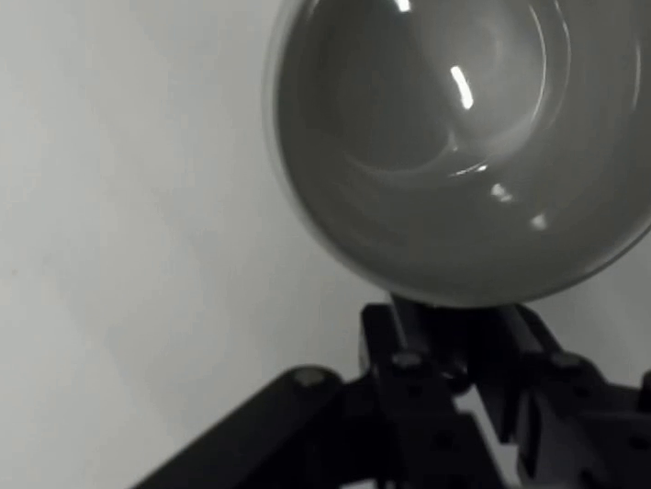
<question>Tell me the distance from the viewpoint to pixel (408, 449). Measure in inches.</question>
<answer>3.9 in</answer>
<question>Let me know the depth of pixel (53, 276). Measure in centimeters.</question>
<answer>26.7 cm</answer>
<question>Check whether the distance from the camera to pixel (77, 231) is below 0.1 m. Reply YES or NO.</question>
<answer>NO</answer>
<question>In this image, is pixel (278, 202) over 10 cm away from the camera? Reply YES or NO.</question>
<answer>YES</answer>
